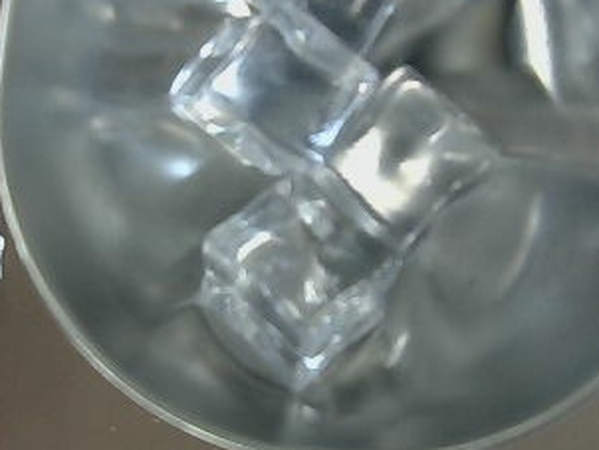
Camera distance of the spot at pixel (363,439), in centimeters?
14.7 cm
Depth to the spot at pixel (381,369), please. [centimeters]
19.4 cm
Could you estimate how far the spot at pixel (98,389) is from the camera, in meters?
0.437 m
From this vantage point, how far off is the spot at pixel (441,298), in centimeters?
20.5 cm
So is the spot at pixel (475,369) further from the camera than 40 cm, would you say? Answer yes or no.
no
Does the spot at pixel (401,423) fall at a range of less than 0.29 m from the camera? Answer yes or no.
yes
